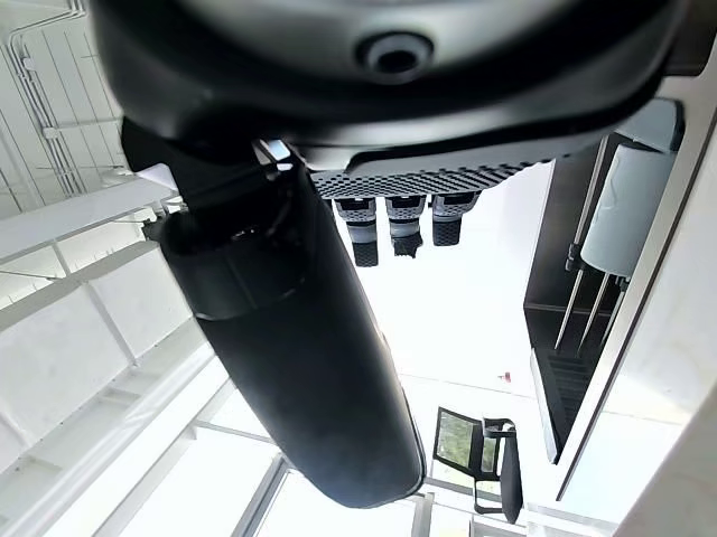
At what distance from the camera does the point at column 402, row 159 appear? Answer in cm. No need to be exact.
The point at column 402, row 159 sits about 6 cm away.
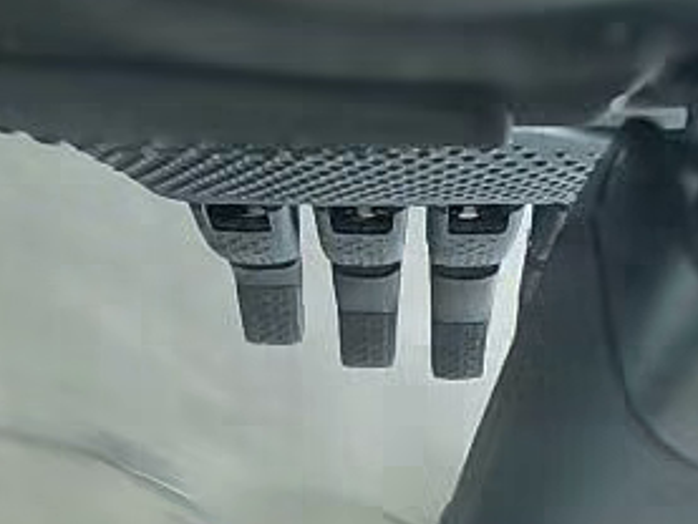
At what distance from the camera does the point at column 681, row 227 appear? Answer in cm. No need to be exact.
The point at column 681, row 227 sits about 6 cm away.
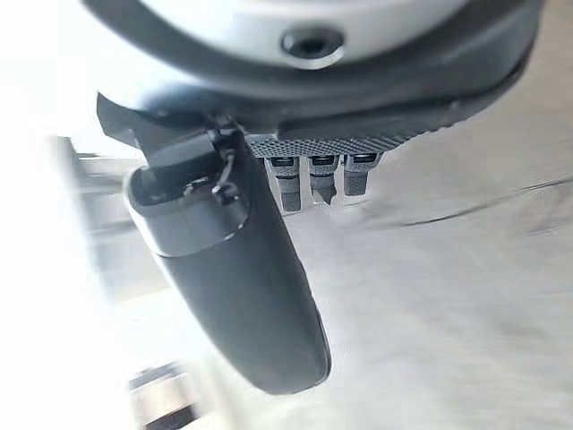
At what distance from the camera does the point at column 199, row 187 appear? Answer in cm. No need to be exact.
The point at column 199, row 187 sits about 6 cm away.
